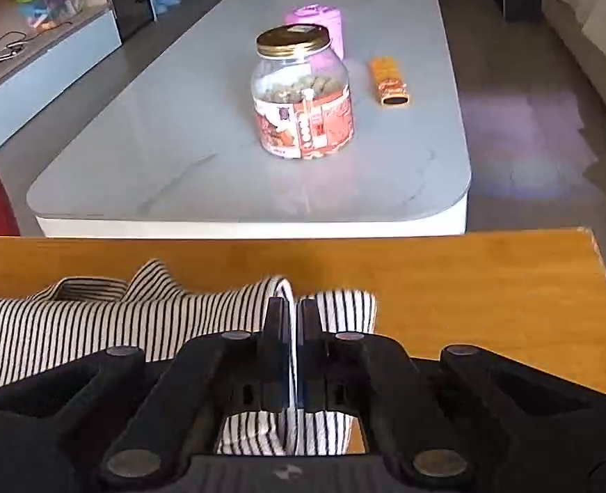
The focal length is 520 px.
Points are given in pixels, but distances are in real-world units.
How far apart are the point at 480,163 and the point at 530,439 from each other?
1.25 m

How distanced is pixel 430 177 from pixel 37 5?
7.603 ft

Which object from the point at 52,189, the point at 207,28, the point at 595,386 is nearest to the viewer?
the point at 595,386

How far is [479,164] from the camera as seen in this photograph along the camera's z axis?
1.21 metres

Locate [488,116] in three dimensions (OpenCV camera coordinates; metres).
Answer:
(0.529, -0.357, 1.377)

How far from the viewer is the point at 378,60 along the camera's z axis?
78.0 cm

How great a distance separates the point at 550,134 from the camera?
4.158 feet

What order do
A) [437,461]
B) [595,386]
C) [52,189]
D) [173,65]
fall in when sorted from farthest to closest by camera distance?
[173,65], [52,189], [595,386], [437,461]

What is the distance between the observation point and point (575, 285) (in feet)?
0.85

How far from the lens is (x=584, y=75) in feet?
4.93

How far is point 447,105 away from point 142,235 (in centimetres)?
42.7

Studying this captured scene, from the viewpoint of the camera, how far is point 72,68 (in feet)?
6.96

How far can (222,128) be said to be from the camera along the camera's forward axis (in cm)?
70.8

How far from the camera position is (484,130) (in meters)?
1.32

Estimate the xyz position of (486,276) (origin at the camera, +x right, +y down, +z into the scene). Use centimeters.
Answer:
(10.2, 1.8, 27.8)

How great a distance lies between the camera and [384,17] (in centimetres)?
99.3

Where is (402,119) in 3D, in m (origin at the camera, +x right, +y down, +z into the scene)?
(0.130, -0.163, 0.654)

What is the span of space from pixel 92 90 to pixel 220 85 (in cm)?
150.7

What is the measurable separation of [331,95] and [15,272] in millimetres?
386

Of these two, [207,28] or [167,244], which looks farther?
[207,28]

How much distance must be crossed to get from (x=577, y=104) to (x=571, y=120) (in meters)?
0.12

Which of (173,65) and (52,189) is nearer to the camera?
(52,189)

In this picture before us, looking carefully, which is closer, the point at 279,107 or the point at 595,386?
the point at 595,386
